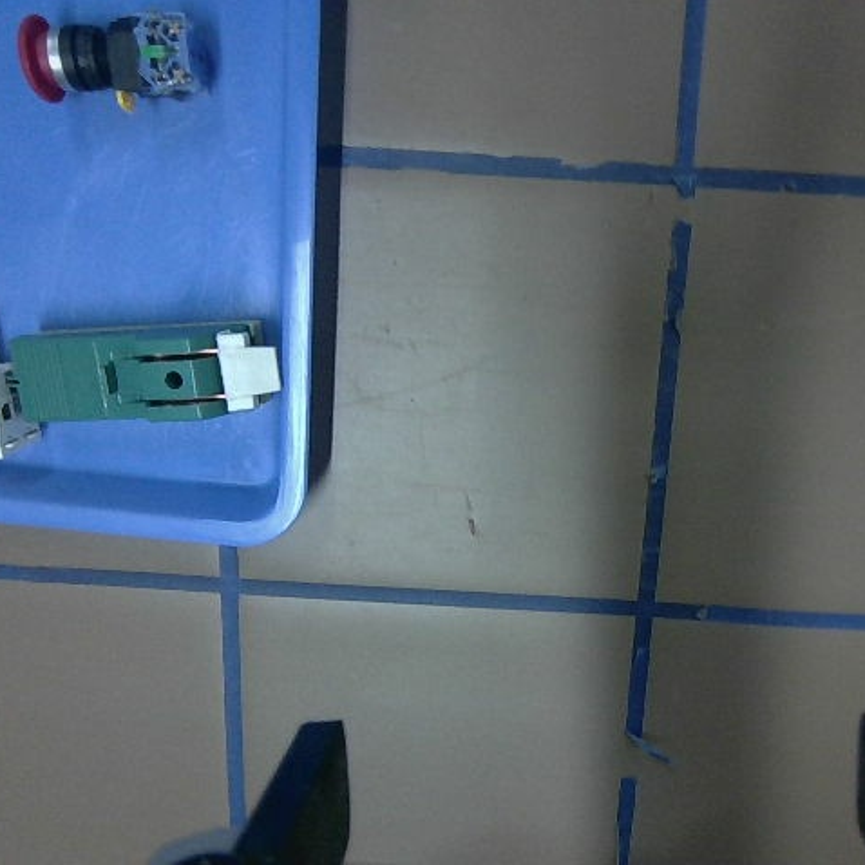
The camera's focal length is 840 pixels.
L/R of the button at (114, 55) w.r.t. gripper = left
the button at (114, 55) offset above or below gripper aim (wrist camera) = up 205 mm
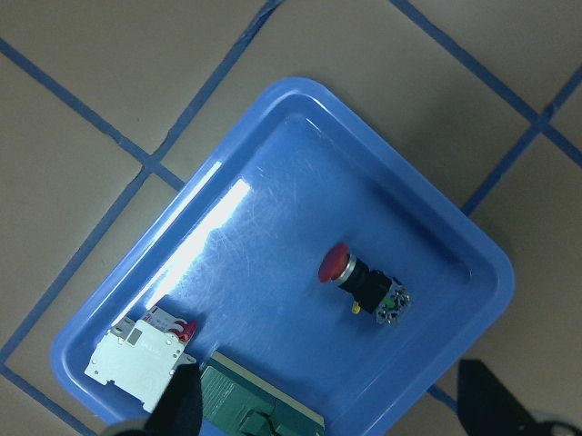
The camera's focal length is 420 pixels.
L/R of the blue tray at (272, 117) w.r.t. gripper = left
the blue tray at (272, 117) offset above or below gripper aim (wrist camera) = up 119 mm
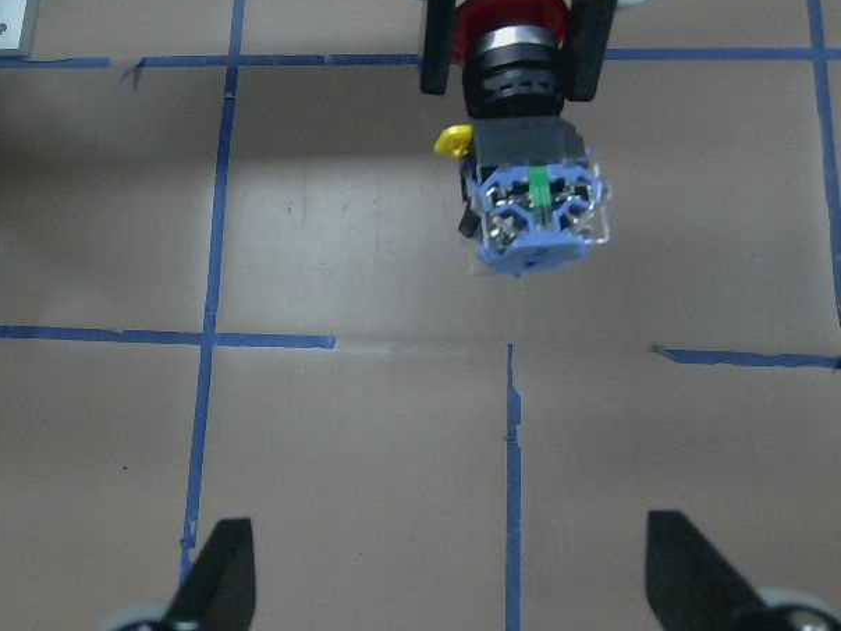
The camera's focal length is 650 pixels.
L/R of the button at (528, 187) w.r.t. gripper = right
the button at (528, 187) offset above or below gripper aim (wrist camera) = up 90 mm
